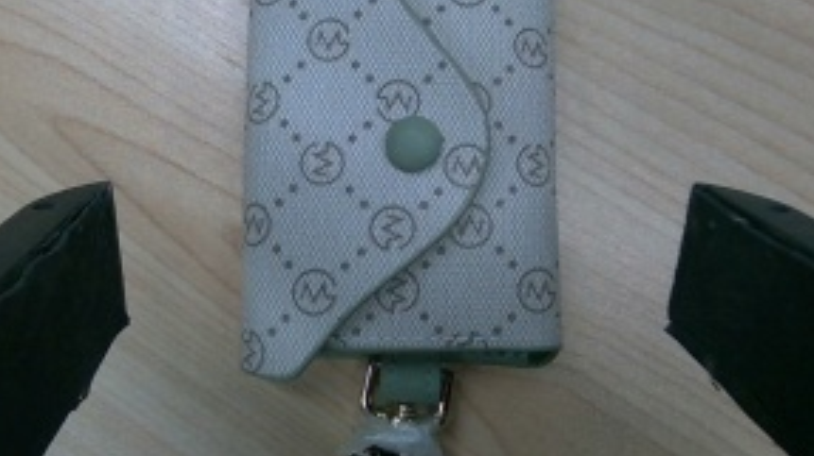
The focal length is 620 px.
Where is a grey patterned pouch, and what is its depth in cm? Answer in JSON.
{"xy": [398, 185], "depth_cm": 11.5}
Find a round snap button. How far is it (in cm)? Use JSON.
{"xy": [412, 137], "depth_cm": 11.5}
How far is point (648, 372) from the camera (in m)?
0.134
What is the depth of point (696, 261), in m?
0.082
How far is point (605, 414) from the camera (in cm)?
13.2
